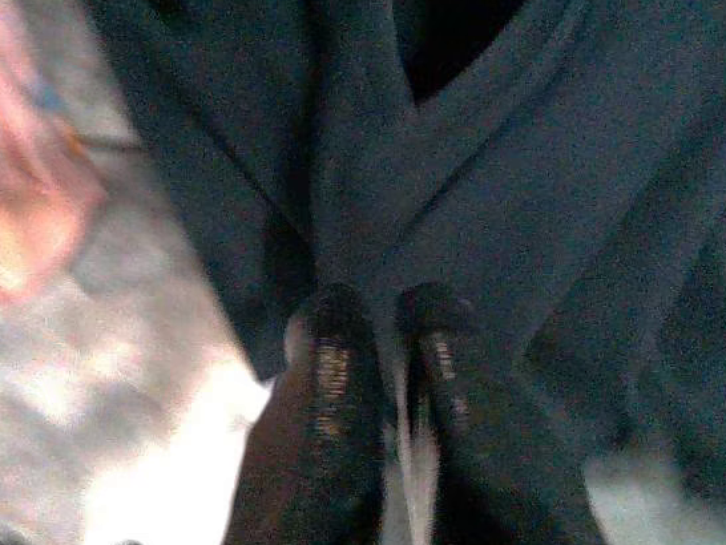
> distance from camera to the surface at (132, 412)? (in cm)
79.3 centimetres
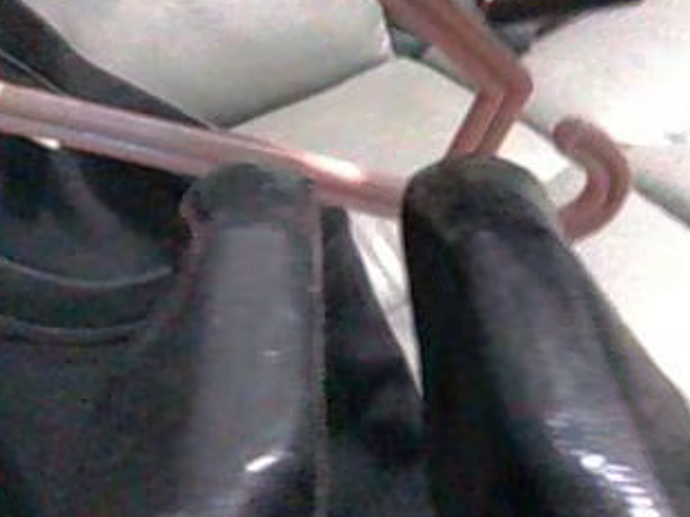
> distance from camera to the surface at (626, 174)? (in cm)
21.5 centimetres
